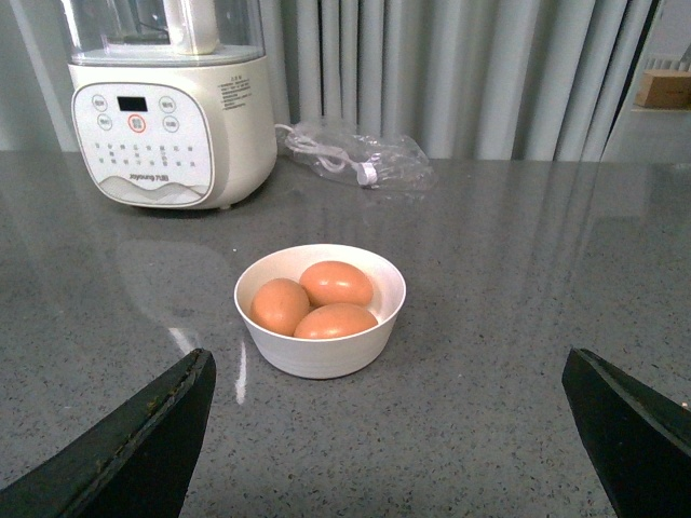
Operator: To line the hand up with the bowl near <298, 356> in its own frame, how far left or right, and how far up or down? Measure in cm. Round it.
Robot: The sideways and vertical offset from the gripper's axis to the bowl near <298, 356> is 4 cm to the left and 11 cm down.
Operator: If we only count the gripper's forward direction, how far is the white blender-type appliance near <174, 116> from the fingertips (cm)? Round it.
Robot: Approximately 37 cm.
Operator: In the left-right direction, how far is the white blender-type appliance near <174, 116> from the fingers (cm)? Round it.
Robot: It's 18 cm to the left.
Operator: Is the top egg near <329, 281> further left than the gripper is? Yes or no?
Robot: yes
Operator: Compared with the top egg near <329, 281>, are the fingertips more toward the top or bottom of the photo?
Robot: The fingertips are closer to the bottom edge than the top egg near <329, 281>.
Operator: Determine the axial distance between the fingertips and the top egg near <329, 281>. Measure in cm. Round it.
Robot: Looks like 20 cm.
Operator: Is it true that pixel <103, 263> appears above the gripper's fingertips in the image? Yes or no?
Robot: Yes.
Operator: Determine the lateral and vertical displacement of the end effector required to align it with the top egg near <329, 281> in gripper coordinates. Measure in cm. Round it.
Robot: It's 2 cm to the left and 10 cm down in the gripper's frame.
